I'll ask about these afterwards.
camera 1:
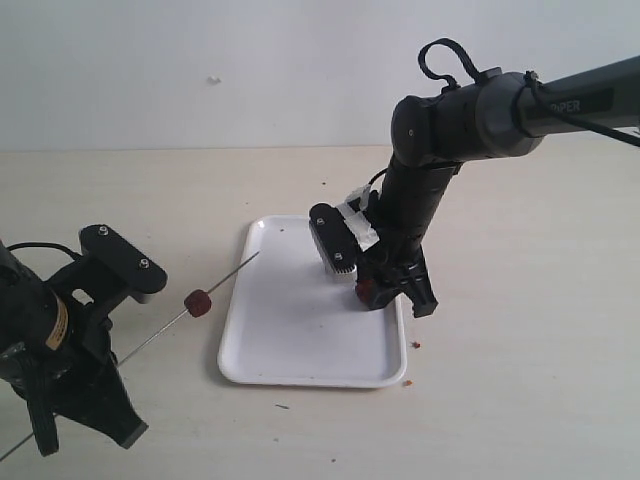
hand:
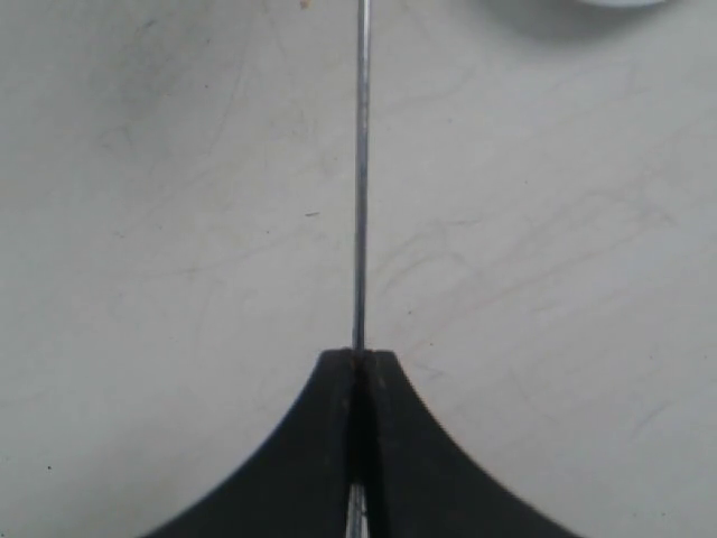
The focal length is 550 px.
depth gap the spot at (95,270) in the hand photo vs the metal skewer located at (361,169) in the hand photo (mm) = 30
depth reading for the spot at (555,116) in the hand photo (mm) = 158
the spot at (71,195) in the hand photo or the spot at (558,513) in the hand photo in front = spot at (558,513) in the hand photo
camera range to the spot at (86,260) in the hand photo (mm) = 202
